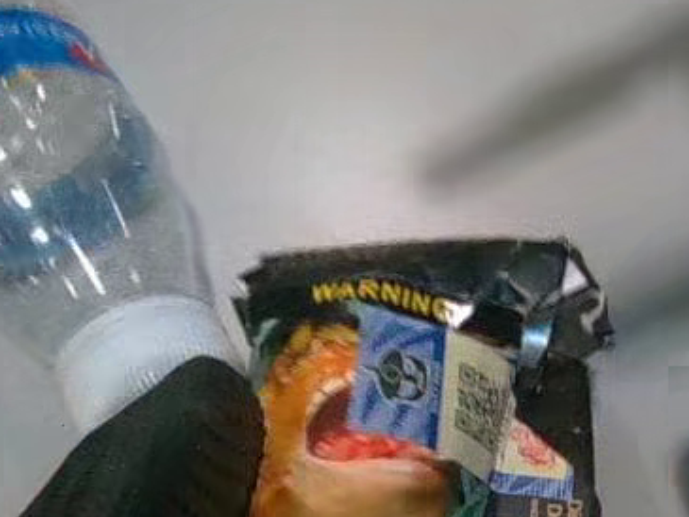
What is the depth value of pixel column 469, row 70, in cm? 19.1
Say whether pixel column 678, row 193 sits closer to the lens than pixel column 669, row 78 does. Yep.
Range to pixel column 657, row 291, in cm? 13.5
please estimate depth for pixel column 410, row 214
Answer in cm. 16.6
